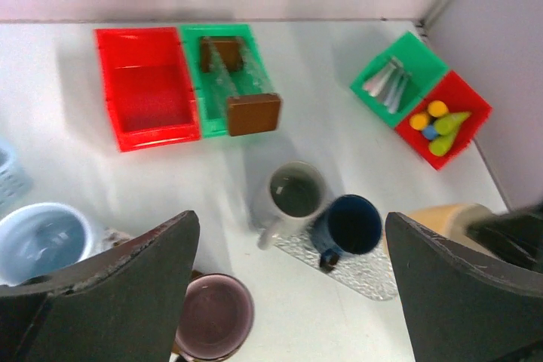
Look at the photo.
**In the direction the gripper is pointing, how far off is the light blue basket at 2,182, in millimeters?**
About 167 mm

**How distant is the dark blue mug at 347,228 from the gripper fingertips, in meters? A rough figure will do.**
About 0.40 m

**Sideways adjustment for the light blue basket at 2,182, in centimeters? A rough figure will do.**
Left: 35 cm

